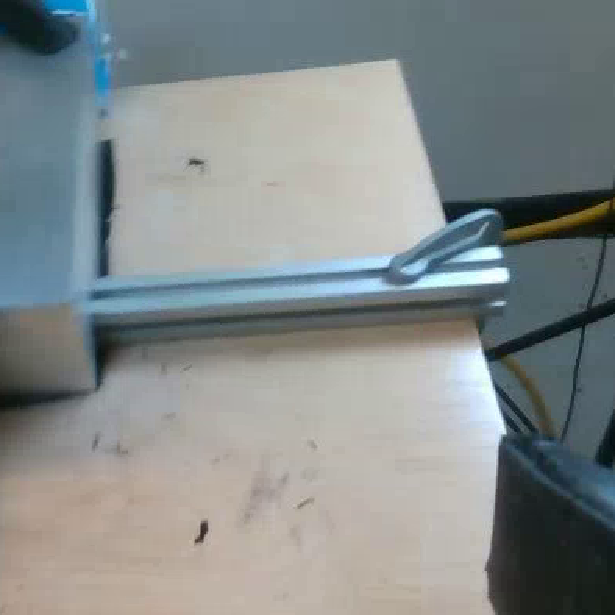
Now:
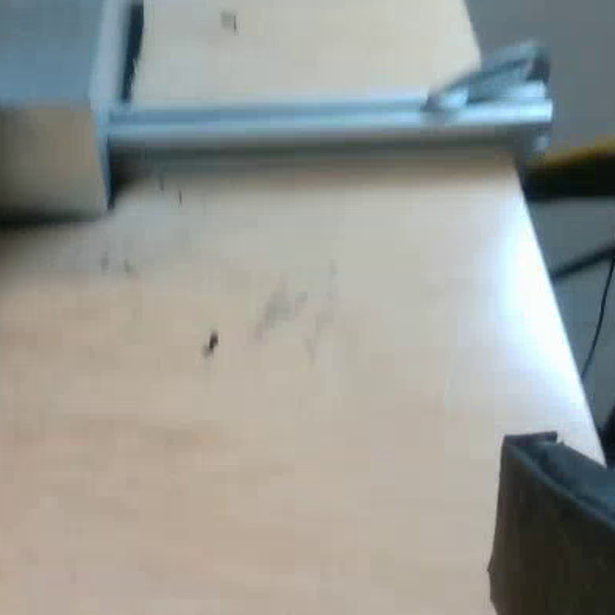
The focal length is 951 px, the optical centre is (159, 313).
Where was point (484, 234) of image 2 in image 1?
[450, 401]
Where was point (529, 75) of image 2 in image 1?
[486, 239]
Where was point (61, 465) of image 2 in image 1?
out of view
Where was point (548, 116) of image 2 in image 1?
[505, 279]
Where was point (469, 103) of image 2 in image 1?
[429, 269]
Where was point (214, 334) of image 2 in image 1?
[204, 521]
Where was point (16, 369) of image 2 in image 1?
[19, 566]
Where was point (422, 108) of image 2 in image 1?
[385, 274]
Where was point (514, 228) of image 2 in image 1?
[478, 393]
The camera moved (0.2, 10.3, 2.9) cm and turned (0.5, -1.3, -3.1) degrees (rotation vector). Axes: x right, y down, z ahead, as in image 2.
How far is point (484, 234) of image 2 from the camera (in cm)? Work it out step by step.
Same point in image 1: (450, 401)
Lens distortion: small
Without the rotation = (450, 401) rotated by (-0.5, 1.3, 3.1) degrees = (469, 426)
Disparity in y = 426 − 234 = 192 px
Pixels from centre = 426 − 313 = 113 px
Depth = (focal length × move down − pixels from centre × move ahead) / disparity = (951 × 10.3 − 113 × 2.9) / 192 = (9795.3 − 327.7) / 192 = 9467.6 / 192 = 49.3 cm
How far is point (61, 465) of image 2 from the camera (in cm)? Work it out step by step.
Same point in image 1: out of view, so can't triangulate
Depth by eye ≈ 41.8 cm
